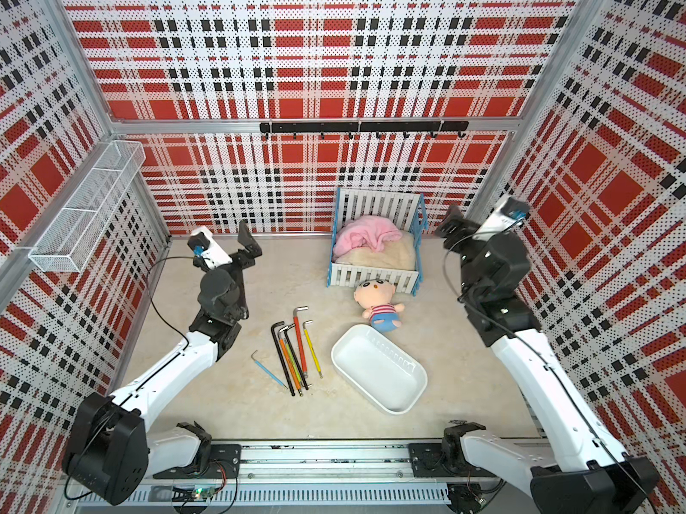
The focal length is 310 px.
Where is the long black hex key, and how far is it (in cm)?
(272, 328), 97.3 cm
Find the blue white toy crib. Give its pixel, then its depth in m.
(374, 241), 1.013 m
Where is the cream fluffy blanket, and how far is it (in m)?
(399, 252), 1.063 m
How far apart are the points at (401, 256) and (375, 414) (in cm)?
50.0
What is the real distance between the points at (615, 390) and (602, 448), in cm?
42.0
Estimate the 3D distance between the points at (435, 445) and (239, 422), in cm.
49.1
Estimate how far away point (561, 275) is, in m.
0.81
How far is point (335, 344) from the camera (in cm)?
87.8
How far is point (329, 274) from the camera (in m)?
1.03
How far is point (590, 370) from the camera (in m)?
0.73
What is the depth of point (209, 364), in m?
0.57
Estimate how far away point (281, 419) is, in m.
0.82
